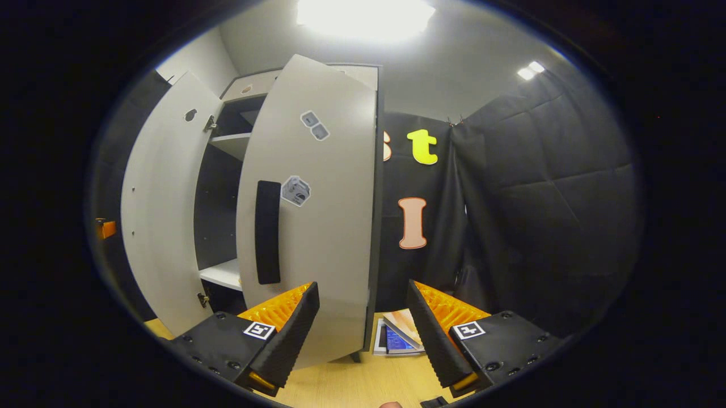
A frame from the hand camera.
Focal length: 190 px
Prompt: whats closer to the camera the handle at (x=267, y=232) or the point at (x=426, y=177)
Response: The handle at (x=267, y=232), by the look of it.

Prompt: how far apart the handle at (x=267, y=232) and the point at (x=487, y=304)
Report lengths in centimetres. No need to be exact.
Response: 104 centimetres

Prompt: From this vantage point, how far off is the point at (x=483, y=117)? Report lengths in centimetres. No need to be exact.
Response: 77 centimetres, roughly.

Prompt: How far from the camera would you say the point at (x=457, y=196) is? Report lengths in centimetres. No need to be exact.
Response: Maybe 104 centimetres.

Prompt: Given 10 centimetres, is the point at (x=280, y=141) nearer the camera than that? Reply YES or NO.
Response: NO

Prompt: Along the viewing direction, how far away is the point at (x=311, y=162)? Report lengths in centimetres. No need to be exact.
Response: I'd say 33 centimetres.

